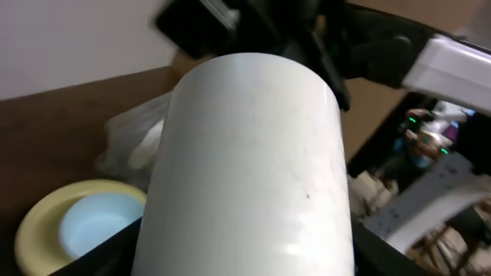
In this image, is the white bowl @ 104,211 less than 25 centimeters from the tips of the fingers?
Nope.
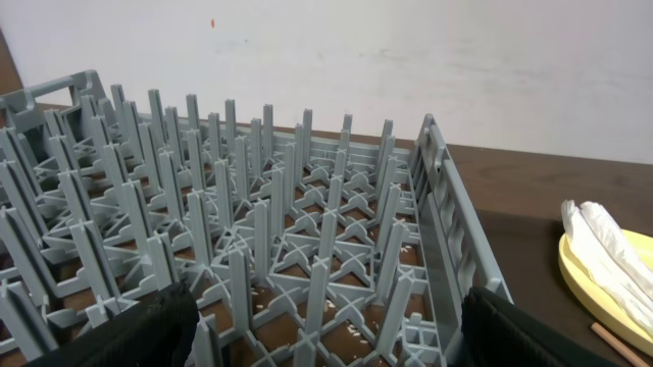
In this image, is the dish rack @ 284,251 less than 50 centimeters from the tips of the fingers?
Yep.
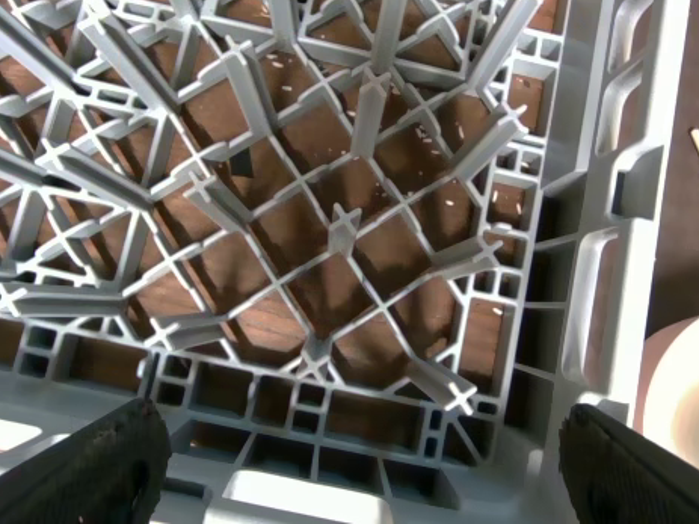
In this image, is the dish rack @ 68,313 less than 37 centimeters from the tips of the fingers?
Yep.
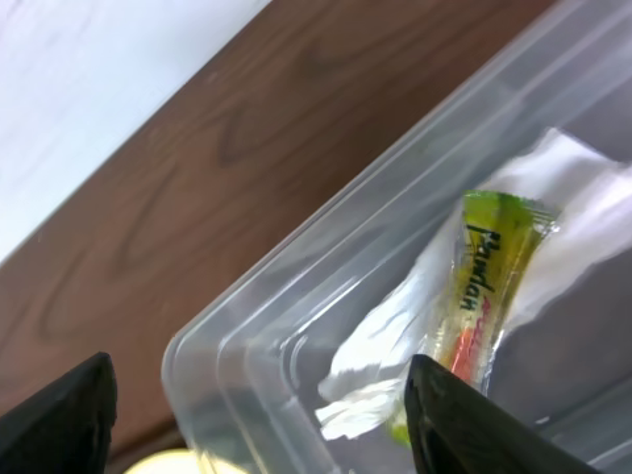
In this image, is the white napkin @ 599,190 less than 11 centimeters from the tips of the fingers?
Nope.
